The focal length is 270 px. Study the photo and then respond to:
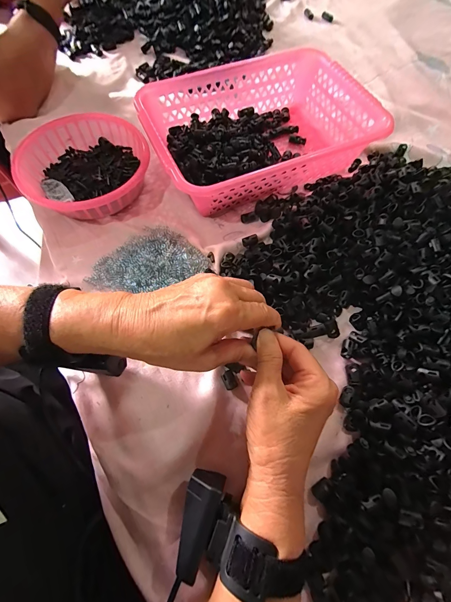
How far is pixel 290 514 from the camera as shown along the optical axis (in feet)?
0.63

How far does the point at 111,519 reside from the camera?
26.8 centimetres

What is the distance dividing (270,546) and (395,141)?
560 mm

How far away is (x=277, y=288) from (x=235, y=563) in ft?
0.78

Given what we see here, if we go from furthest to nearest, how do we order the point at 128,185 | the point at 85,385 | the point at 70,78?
the point at 70,78 > the point at 128,185 > the point at 85,385

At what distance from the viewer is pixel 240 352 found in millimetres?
246

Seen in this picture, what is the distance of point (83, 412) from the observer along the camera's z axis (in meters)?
0.29

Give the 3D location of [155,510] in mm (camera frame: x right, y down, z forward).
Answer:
(-64, 192, 250)

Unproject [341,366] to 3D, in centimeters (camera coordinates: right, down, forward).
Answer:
(12.9, 7.3, 30.6)

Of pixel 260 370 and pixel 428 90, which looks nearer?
pixel 260 370

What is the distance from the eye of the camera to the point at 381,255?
0.32m

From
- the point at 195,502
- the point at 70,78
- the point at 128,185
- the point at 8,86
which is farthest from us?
the point at 70,78

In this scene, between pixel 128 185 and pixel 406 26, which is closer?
pixel 128 185

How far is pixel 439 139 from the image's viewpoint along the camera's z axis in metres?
0.46

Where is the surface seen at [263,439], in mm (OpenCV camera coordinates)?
(29, 103, 204)

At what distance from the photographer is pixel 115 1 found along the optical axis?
596 mm

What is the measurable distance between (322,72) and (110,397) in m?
0.55

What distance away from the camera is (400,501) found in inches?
9.04

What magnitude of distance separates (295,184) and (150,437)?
1.232 ft

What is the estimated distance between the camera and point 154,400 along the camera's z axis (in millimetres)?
289

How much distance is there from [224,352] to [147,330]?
0.227 feet

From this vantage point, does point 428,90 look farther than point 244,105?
Yes

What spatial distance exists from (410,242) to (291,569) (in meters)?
0.33
